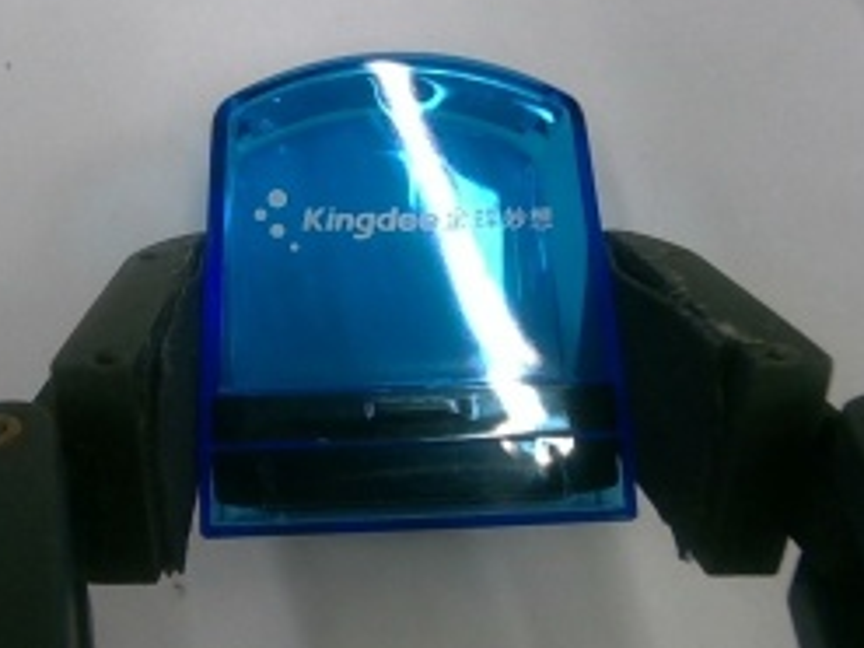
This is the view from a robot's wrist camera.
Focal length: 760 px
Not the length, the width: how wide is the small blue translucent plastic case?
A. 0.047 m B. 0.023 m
A
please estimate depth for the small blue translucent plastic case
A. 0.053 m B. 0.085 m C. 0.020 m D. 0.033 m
B
